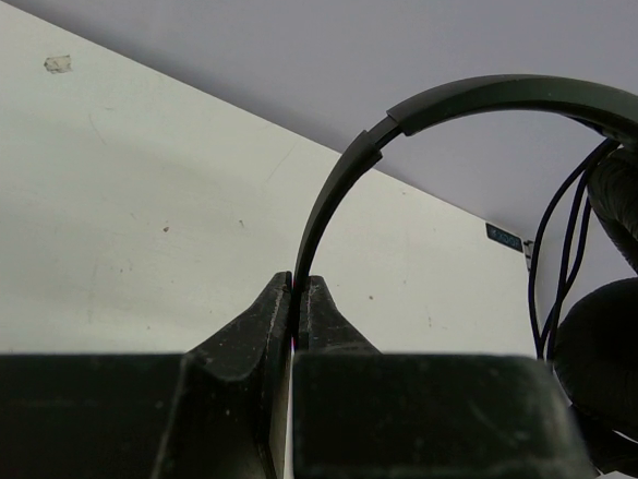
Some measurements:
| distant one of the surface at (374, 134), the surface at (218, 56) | The surface at (218, 56). |
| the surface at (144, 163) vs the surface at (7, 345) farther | The surface at (144, 163). |
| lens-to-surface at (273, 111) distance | 601 mm. |
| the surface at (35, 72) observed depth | 450 mm. |
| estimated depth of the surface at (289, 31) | 483 mm. |
